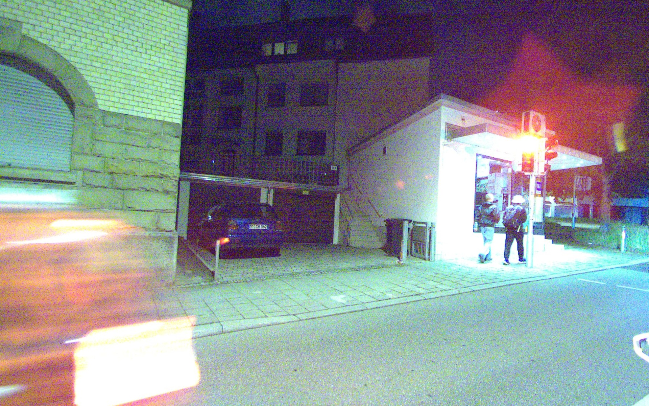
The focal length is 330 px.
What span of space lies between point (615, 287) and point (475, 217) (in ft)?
10.6

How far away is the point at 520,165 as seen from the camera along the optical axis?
8448mm

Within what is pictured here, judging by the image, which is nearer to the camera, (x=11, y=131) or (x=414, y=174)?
(x=11, y=131)

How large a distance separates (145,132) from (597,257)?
40.0 ft

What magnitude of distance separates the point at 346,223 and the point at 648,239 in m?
11.1

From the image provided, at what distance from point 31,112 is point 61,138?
47 centimetres

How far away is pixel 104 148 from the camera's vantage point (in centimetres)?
514

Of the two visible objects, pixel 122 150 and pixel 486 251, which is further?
pixel 486 251

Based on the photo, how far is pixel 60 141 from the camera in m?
5.03

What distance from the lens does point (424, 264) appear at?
7.99m

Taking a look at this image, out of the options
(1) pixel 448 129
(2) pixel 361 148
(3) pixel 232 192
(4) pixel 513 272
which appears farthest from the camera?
(2) pixel 361 148

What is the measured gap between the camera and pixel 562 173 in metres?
35.0

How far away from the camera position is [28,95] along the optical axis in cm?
482

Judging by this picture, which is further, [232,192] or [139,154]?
[232,192]

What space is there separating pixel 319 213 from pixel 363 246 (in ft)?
9.99

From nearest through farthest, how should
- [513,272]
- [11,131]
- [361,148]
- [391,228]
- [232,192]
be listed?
[11,131] → [513,272] → [391,228] → [232,192] → [361,148]

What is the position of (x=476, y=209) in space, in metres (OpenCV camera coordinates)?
(4.07, 0.10, 9.08)

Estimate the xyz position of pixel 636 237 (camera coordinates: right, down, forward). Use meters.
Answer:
(12.24, 1.22, 13.17)

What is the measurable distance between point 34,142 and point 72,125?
58 cm

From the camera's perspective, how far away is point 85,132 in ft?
16.4

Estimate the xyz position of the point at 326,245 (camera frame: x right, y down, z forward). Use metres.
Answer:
(-0.02, 1.30, 11.29)

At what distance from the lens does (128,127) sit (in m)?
5.29

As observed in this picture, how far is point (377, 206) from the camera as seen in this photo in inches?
502
